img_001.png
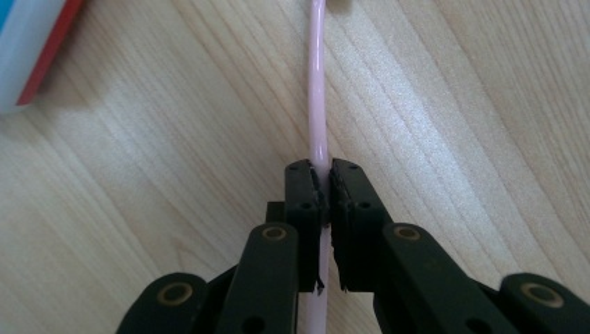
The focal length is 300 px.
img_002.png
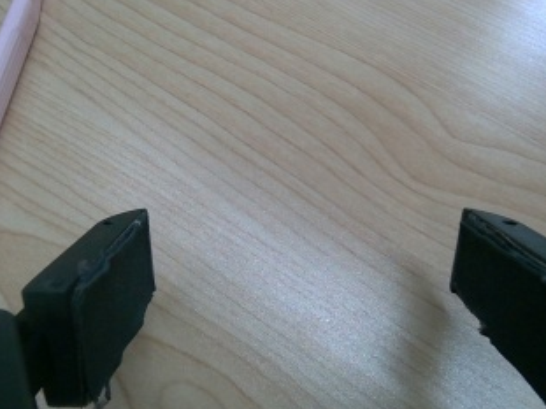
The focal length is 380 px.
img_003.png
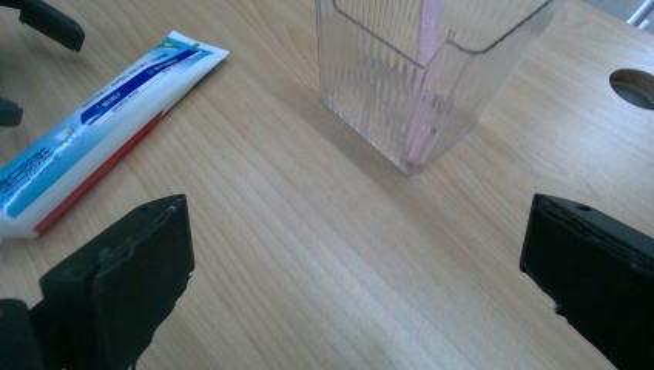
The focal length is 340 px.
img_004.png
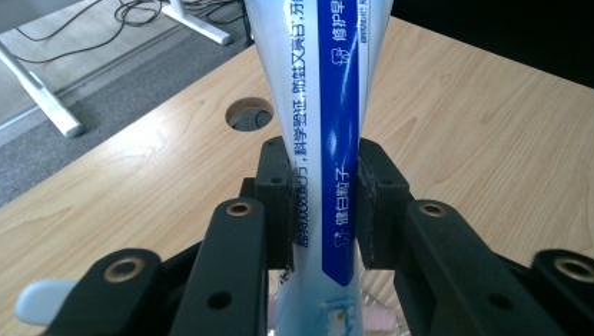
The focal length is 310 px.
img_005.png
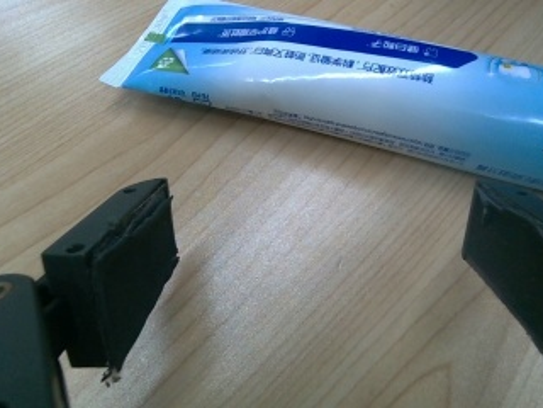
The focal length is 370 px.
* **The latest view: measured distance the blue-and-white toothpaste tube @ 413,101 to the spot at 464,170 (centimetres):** 4.0
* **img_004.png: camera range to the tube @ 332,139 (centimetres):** 8.7
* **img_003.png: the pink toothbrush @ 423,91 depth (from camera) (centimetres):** 17.1
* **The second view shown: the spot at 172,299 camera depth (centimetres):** 10.8
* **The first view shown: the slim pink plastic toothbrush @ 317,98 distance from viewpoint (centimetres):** 11.1
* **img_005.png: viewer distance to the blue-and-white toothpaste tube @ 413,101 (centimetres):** 11.1
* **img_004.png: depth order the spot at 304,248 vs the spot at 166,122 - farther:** spot at 166,122
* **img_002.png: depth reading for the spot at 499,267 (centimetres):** 7.5
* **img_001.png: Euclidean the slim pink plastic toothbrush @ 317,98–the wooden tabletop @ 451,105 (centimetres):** 4.9
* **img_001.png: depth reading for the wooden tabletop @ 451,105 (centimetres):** 11.1
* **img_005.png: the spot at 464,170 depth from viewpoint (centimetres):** 13.2
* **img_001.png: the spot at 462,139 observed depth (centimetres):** 11.3
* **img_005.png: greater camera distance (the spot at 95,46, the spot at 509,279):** spot at 95,46
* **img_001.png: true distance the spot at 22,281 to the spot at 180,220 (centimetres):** 7.7
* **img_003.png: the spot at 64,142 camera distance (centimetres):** 19.8
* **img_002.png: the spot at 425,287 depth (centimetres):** 11.2
